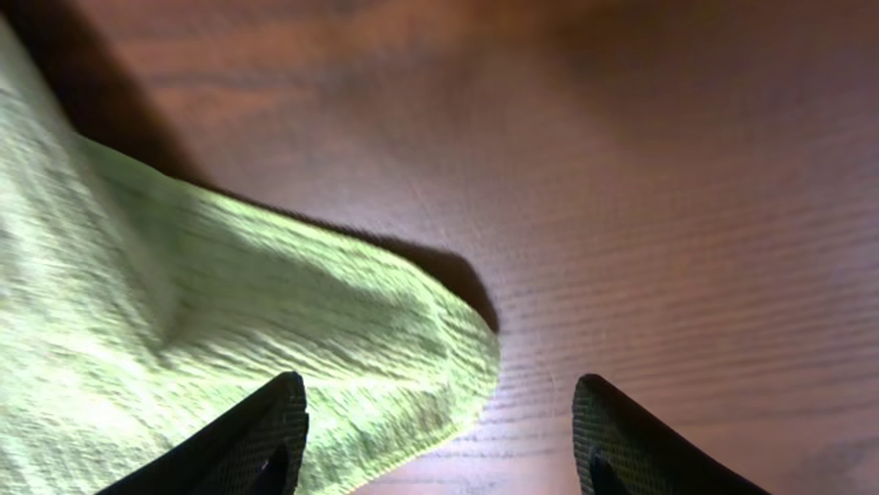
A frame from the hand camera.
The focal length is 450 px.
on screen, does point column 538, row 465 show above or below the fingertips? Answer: below
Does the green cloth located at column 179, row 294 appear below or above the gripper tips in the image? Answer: above
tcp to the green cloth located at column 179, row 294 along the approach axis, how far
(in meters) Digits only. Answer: 0.066
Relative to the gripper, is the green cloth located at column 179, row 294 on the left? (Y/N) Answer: Y
